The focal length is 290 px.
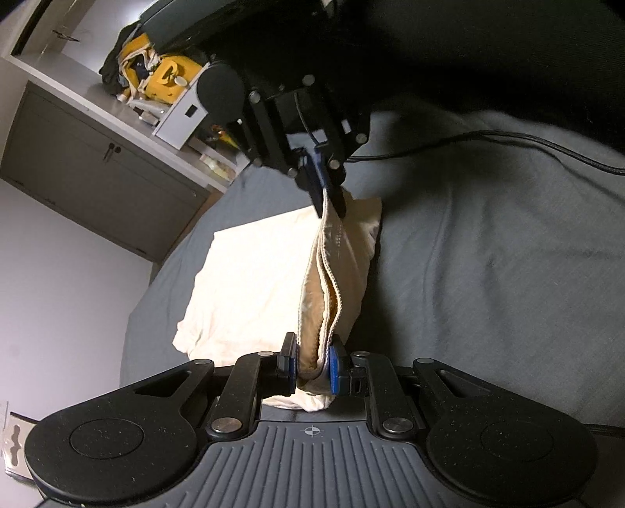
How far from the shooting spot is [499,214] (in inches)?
6.67

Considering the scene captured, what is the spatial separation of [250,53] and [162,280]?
25.62 inches

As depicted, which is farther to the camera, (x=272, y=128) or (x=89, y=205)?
(x=89, y=205)

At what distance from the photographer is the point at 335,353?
117 mm

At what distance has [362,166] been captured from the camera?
11.78 inches

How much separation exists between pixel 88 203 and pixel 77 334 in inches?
52.45

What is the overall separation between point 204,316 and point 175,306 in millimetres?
157

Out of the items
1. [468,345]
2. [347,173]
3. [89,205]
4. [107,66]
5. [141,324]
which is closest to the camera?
[468,345]

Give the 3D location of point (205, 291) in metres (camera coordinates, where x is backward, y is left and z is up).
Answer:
(-0.444, 0.161, -0.037)

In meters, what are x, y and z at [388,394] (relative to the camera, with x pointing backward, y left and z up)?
(-0.073, -0.023, -0.035)

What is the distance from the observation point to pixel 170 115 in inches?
70.15

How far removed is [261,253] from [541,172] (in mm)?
324

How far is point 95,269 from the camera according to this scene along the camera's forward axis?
1.916 m

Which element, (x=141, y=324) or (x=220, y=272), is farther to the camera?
(x=141, y=324)

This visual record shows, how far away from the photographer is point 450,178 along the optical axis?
0.691 feet

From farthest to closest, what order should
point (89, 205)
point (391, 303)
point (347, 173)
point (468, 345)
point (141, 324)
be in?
point (89, 205)
point (141, 324)
point (347, 173)
point (391, 303)
point (468, 345)

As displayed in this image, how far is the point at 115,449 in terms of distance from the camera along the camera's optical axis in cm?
4.1

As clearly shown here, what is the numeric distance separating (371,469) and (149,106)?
242.7cm

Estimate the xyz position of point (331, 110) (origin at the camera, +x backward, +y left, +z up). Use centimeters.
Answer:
(-17.0, -1.7, 10.6)

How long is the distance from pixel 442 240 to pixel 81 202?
2.929 meters

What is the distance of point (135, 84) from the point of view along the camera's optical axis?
1544mm

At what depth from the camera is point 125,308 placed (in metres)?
1.947

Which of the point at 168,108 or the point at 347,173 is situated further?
the point at 168,108
